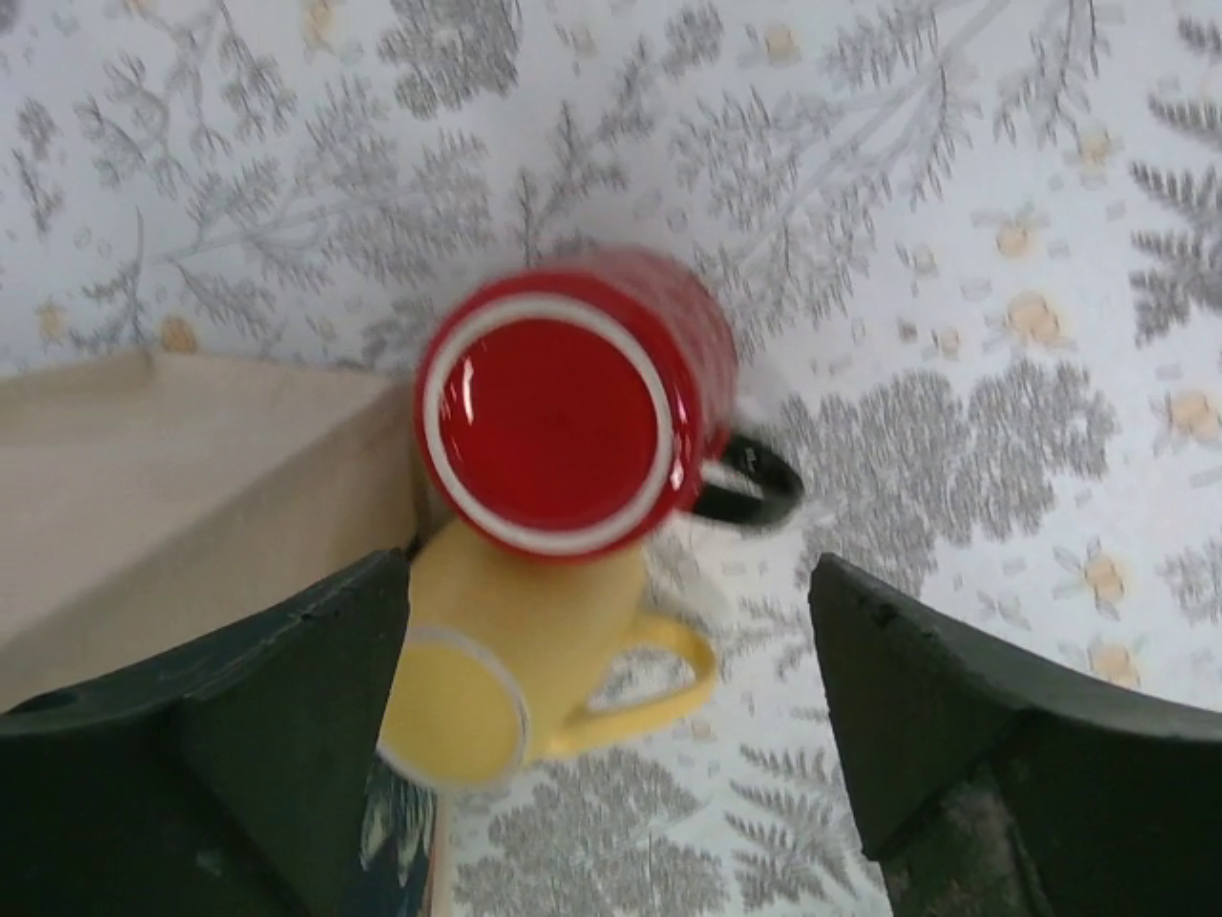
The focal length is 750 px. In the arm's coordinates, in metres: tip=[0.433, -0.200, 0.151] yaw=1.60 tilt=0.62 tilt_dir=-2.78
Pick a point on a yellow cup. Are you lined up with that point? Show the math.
Yellow cup: pixel (516, 639)
Spot straight below the gripper: (648, 487)
Gap right in the image ≈ -0.035 m
Gap up in the image ≈ -0.047 m
Image right, in the arm's axes = (cos(yaw), sin(yaw)) = (cos(1.60), sin(1.60)) = (-0.029, 1.000)
Image up, in the arm's axes = (-sin(yaw), cos(yaw)) = (-1.000, -0.029)
Move = gap right × image right + gap up × image up = -0.035 × (-0.029, 1.000) + (-0.047) × (-1.000, -0.029) = (0.048, -0.034) m
Goal = tip + move = (0.433, -0.200) + (0.048, -0.034) = (0.481, -0.234) m
Length of the move = √(0.048² + (-0.034)²) = 0.059 m
Lined up (within 0.02 m)? 0.059 ≥ 0.02, so no
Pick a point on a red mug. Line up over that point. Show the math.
Red mug: pixel (575, 386)
Spot straight below the gripper: (648, 487)
Gap right in the image ≈ -0.020 m
Gap up in the image ≈ 0.026 m
Image right, in the arm's axes = (cos(yaw), sin(yaw)) = (cos(1.60), sin(1.60)) = (-0.029, 1.000)
Image up, in the arm's axes = (-sin(yaw), cos(yaw)) = (-1.000, -0.029)
Move = gap right × image right + gap up × image up = -0.020 × (-0.029, 1.000) + 0.026 × (-1.000, -0.029) = (-0.025, -0.021) m
Goal = tip + move = (0.433, -0.200) + (-0.025, -0.021) = (0.408, -0.221) m
Length of the move = √((-0.025)² + (-0.021)²) = 0.033 m
Lined up already (within 0.02 m)? 0.033 ≥ 0.02, so no
